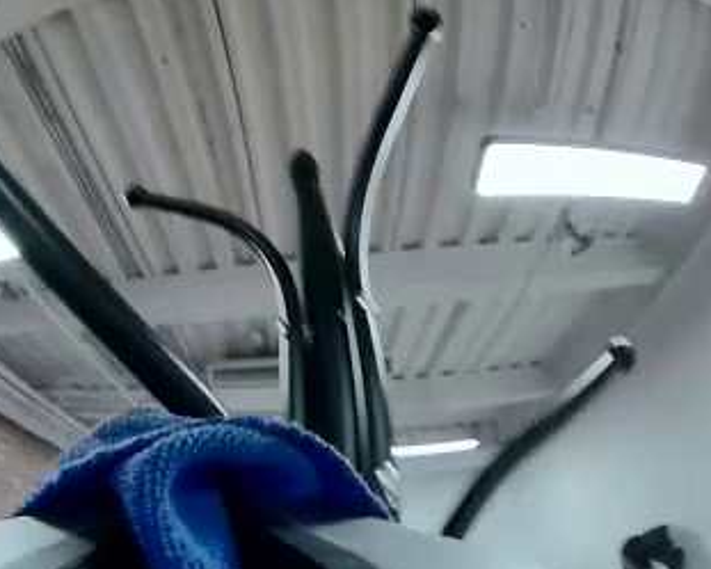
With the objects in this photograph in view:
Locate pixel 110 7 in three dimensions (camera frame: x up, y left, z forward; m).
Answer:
(1.226, 0.867, 1.005)

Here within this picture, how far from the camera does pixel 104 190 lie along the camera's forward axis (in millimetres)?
1558

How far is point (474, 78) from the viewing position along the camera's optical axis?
5.377 ft

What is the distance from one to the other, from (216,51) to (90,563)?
172.1 centimetres

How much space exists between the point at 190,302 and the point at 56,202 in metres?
1.057

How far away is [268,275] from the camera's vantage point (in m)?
2.088

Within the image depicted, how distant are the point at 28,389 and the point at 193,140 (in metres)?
2.834

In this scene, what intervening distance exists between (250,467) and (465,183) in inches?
85.96

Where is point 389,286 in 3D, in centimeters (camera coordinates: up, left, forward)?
(-1.2, -19.9, 212.8)

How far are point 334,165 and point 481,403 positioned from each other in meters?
2.860

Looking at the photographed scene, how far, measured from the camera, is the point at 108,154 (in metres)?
1.428

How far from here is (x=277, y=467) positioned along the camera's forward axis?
84 millimetres

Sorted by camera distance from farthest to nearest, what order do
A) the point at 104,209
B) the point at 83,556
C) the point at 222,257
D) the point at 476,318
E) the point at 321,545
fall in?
the point at 476,318 → the point at 222,257 → the point at 104,209 → the point at 321,545 → the point at 83,556

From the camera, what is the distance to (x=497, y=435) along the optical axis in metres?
4.774

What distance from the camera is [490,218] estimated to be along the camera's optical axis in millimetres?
2297

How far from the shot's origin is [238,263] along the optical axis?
2.151 m

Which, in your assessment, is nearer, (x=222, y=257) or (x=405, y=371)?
(x=222, y=257)

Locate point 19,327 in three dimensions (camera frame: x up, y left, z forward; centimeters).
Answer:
(-28.2, 236.9, 167.6)

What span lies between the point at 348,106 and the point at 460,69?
551mm

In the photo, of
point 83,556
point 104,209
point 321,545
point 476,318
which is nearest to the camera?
point 83,556

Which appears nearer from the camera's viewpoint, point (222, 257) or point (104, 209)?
point (104, 209)

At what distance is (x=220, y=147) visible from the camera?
160.4 centimetres

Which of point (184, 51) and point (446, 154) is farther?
point (446, 154)
